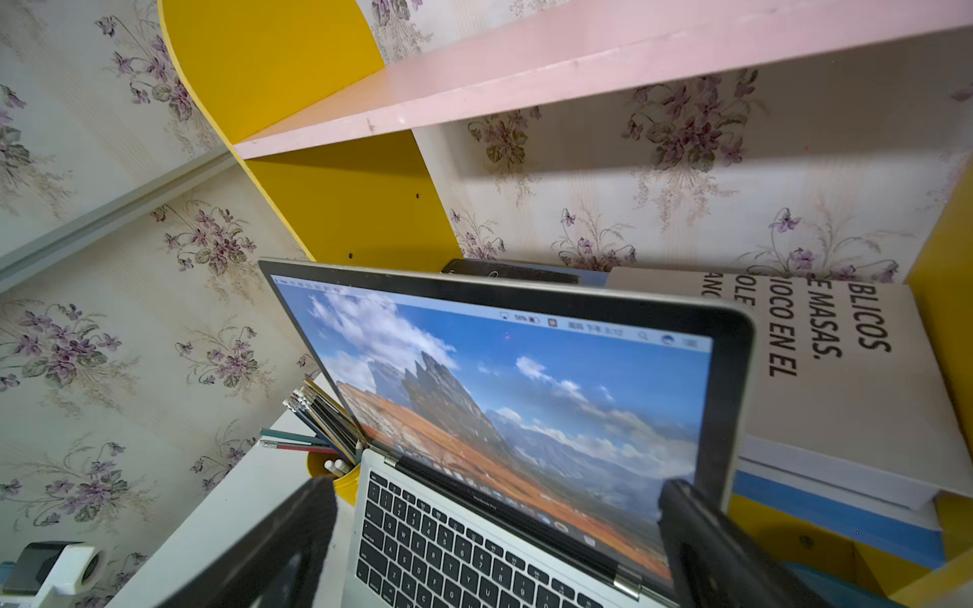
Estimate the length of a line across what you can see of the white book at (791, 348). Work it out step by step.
Real span: about 15.2 cm
Opposite edges: (783, 470), (797, 277)
Span in the image = sqrt((797 - 783)^2 + (470 - 277)^2) = 194 px
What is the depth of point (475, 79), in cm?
15.7
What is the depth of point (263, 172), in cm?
31.9
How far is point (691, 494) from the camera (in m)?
0.08
